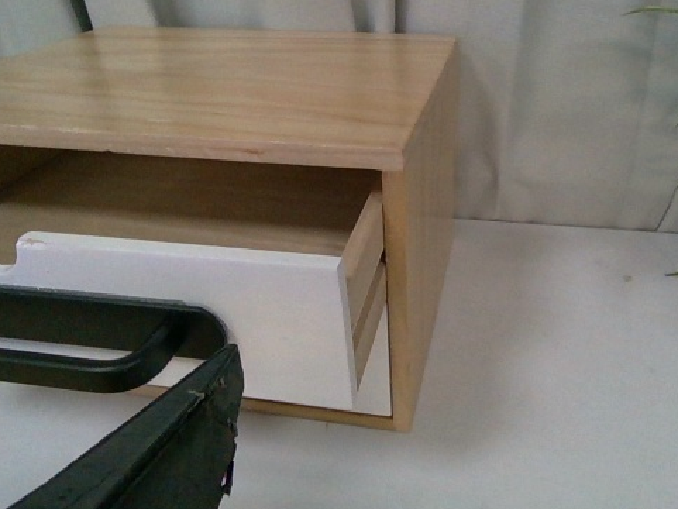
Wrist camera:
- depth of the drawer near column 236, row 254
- Its depth is about 0.217 meters.
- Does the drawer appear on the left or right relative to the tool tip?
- The drawer? left.
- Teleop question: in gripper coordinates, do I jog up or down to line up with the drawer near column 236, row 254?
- Shift down.
